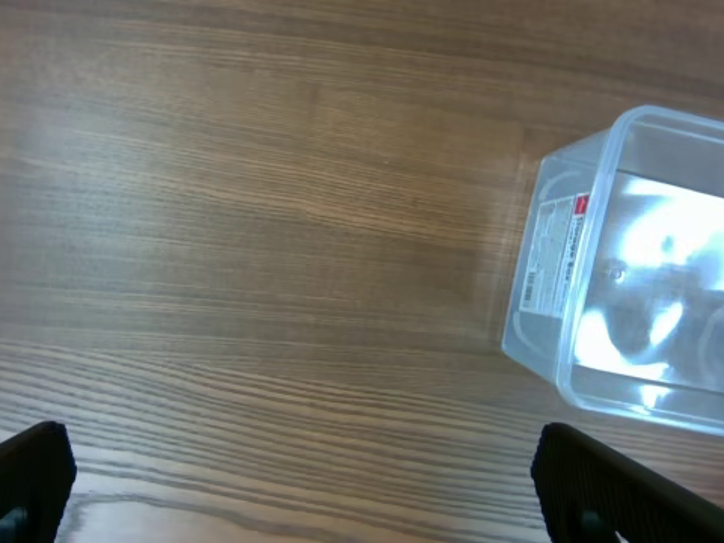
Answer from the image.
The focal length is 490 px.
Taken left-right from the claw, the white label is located 17.2 centimetres to the right.
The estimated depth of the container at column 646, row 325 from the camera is 39.8 centimetres.
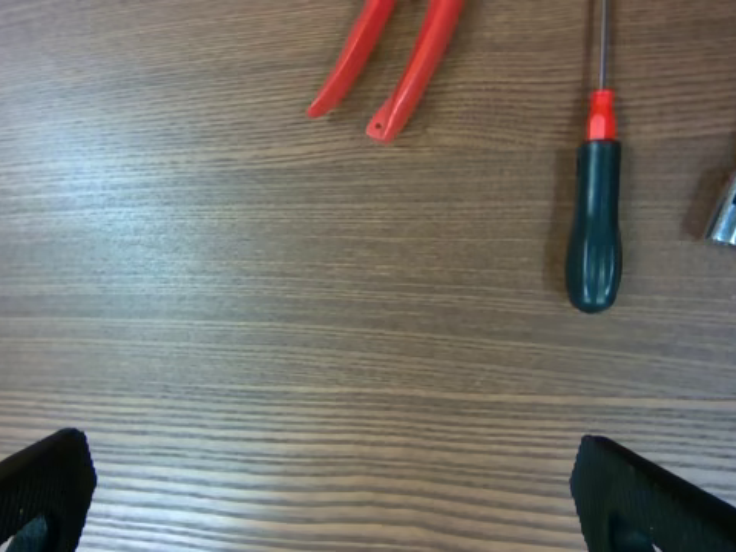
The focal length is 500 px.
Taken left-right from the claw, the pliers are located 2.8 centimetres to the right.
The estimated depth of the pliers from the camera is 23.6 centimetres.
